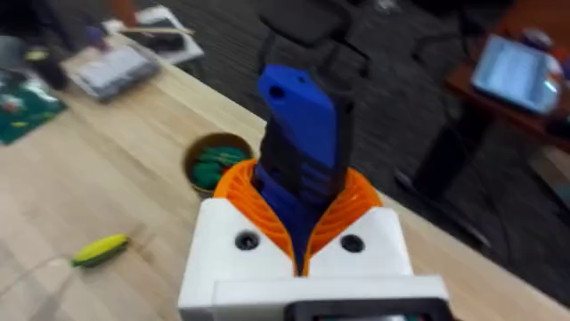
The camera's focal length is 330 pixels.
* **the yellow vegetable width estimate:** 1.5 in
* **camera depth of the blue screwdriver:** 6.1 in
